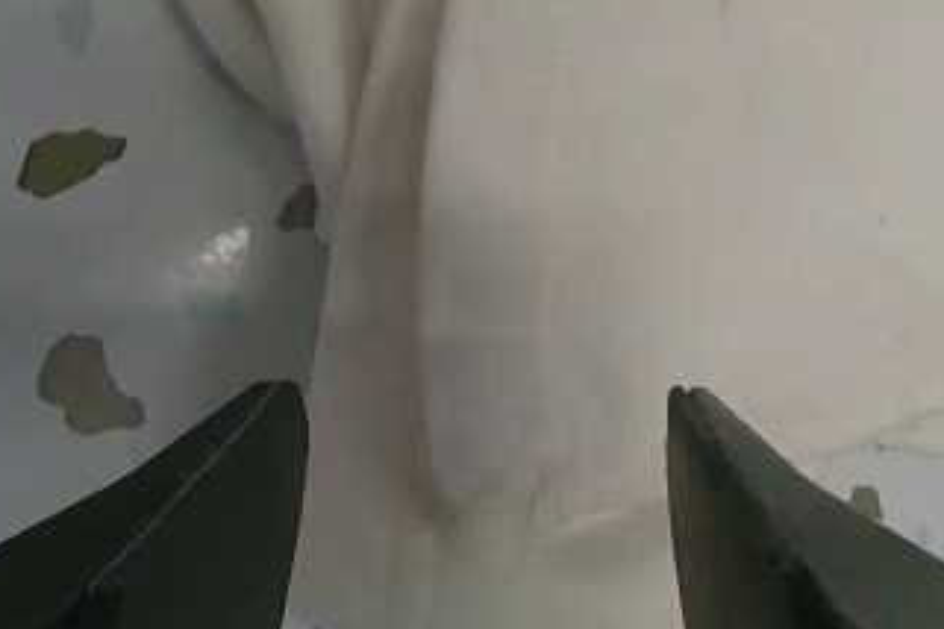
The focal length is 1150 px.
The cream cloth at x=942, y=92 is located 0.12 meters from the end effector's fingertips.
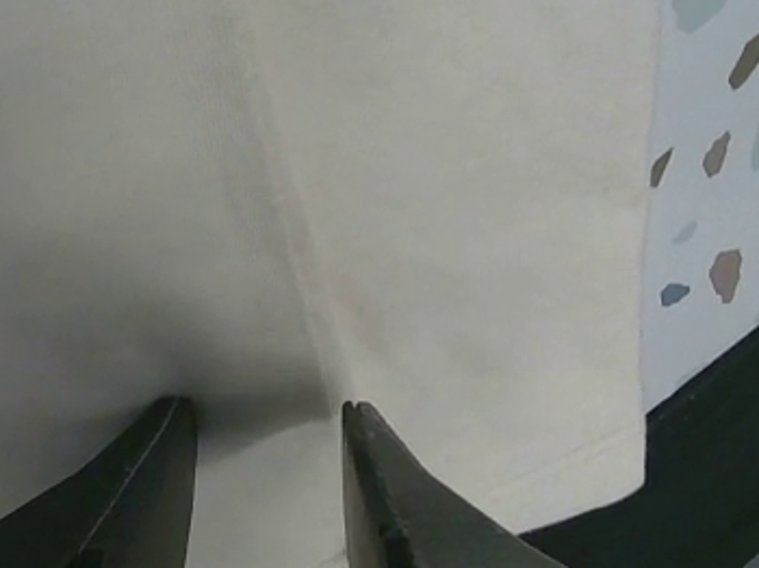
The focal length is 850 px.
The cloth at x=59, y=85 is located 0.07 meters from the end effector's fingertips.
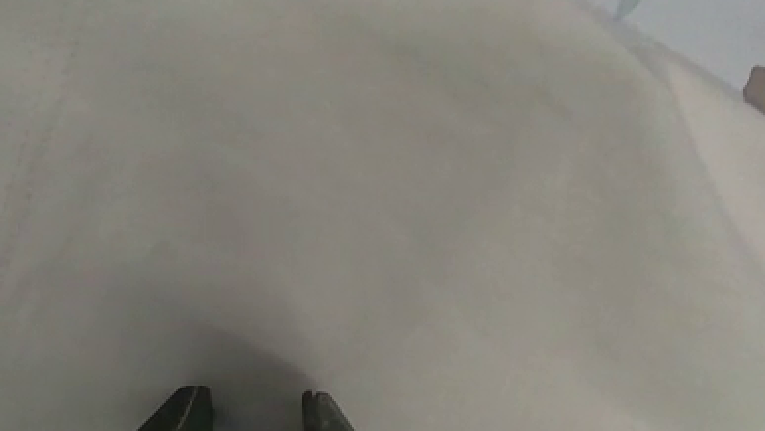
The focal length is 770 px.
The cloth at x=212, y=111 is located 0.06 meters from the end effector's fingertips.
